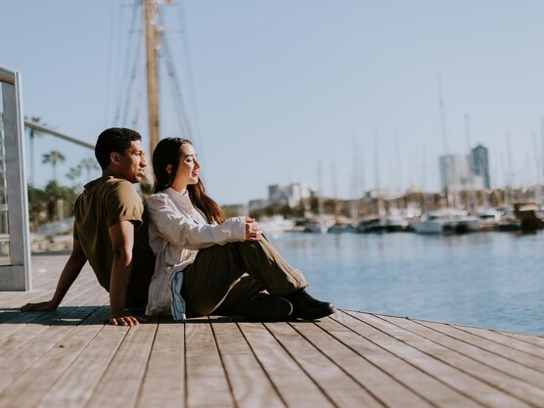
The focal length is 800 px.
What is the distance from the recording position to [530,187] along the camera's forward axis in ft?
215

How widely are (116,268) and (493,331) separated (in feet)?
6.52

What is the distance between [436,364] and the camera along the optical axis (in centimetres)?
300

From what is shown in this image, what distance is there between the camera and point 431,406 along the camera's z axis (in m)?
2.30

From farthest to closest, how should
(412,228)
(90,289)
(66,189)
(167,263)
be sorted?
(412,228) > (66,189) > (90,289) > (167,263)

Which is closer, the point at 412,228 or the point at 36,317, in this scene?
the point at 36,317

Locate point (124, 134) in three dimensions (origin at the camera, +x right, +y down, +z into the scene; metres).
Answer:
(-0.85, -0.40, 4.60)

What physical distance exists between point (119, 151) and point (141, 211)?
42cm

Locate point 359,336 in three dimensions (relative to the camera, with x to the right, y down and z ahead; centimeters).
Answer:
(42, 63, 381)

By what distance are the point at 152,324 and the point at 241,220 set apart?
30.7 inches

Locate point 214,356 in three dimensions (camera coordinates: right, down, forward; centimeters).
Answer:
(-23, 62, 323)

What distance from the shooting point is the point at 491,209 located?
214ft

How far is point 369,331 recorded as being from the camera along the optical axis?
3.99 meters

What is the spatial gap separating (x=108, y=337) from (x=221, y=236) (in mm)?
771

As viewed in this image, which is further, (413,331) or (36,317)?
(36,317)

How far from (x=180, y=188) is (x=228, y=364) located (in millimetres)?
1745

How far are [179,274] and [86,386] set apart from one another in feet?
5.76

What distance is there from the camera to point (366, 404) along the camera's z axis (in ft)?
7.68

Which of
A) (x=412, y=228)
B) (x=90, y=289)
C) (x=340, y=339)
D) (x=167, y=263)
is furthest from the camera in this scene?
(x=412, y=228)

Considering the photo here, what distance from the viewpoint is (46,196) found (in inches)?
501

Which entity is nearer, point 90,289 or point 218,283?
point 218,283

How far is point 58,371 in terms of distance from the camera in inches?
116

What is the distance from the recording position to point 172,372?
2.90 metres
